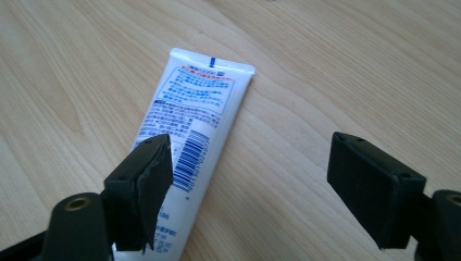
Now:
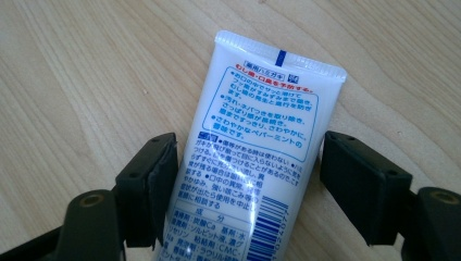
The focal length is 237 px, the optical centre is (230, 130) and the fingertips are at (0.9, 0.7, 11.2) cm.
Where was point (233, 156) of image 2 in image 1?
[174, 111]
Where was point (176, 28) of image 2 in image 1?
[144, 50]
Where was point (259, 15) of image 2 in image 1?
[199, 40]
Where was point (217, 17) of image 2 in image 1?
[171, 42]
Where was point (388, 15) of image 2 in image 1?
[282, 36]
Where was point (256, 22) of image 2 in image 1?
[196, 44]
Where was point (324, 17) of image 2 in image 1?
[241, 39]
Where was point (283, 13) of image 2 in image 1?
[214, 38]
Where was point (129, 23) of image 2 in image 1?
[113, 49]
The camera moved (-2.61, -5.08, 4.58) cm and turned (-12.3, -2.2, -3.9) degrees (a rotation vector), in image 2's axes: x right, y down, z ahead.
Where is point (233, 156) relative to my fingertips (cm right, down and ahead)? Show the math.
Match in image 1: (174, 111)
Lens distortion: small
Corrected for the turn = (174, 111) rotated by (12.3, 2.2, 3.9) degrees = (185, 55)
Disparity in y = 55 − 156 = -101 px
Pixels from centre = 55 − 130 = -75 px
Depth = (focal length × move down − pixels from centre × move ahead) / disparity = (237 × (-5.08) − (-75) × 4.58) / (-101) = (-1203.96 − (-343.5)) / (-101) = -860.46 / (-101) = 8.5 cm
Right of the camera = (x − centre x) × depth / focal length = (233 − 230) × 8.5 / 237 = 0.1 cm
Down from the camera = (y − centre y) × depth / focal length = (156 − 130) × 8.5 / 237 = 0.9 cm
Offset = (right, down, depth) − fingertips = (0.1, 0.9, 8.5) − (0.9, 0.7, 11.2) = (-0.8, 0.2, -2.7) cm
Between the fingers? maybe
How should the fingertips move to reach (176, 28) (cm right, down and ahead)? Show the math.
Match in image 1: (144, 50)
Lens distortion: small
Corrected for the turn = (144, 50) rotated by (12.3, 2.2, 3.9) degrees = (154, -17)
Disparity in y = -17 − 28 = -45 px
Pixels from centre = -17 − 130 = -147 px
Depth = (focal length × move down − pixels from centre × move ahead) / disparity = (237 × (-5.08) − (-147) × 4.58) / (-45) = (-1203.96 − (-673.26)) / (-45) = -530.7 / (-45) = 11.8 cm
Right of the camera = (x − centre x) × depth / focal length = (176 − 230) × 11.8 / 237 = -2.7 cm
Down from the camera = (y − centre y) × depth / focal length = (28 − 130) × 11.8 / 237 = -5.1 cm
Offset = (right, down, depth) − fingertips = (-2.7, -5.1, 11.8) − (0.9, 0.7, 11.2) = (-3.6, -5.8, 0.6) cm
Between the fingers? no
